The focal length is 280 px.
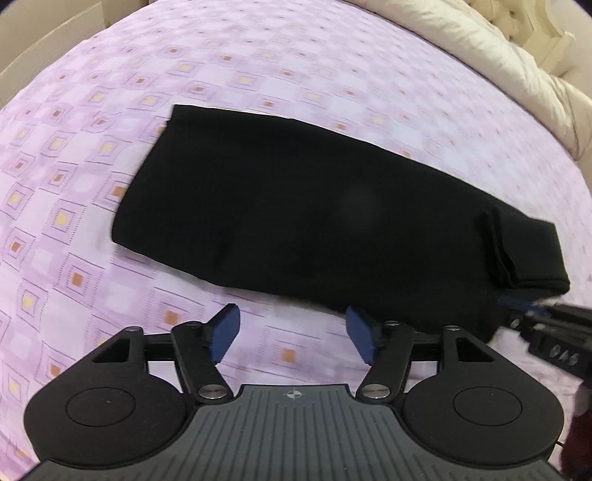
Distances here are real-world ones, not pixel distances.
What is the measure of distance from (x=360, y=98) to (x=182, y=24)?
30.6 centimetres

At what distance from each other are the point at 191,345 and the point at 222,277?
0.091 m

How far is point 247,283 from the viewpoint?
17.4cm

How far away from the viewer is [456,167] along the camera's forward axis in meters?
0.296

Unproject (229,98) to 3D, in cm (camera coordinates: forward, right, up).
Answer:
(24.6, -6.6, 15.2)

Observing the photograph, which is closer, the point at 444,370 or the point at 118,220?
the point at 444,370

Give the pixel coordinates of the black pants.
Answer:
[315, 218]

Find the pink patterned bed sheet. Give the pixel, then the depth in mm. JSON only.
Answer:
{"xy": [221, 74], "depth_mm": 257}

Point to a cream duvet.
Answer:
(499, 66)

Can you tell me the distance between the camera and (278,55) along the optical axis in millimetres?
296

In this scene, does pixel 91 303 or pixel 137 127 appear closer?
pixel 91 303

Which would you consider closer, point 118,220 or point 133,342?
point 133,342

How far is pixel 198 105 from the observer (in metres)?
0.233

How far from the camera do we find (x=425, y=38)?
1.790 feet

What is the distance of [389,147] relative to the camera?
0.901ft

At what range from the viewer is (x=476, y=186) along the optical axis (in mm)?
289

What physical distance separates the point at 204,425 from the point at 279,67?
350 mm

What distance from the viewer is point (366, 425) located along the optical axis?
0.162ft

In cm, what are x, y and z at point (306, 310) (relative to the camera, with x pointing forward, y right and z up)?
(18.3, 0.8, -4.3)

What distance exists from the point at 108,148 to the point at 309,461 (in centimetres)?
25.2
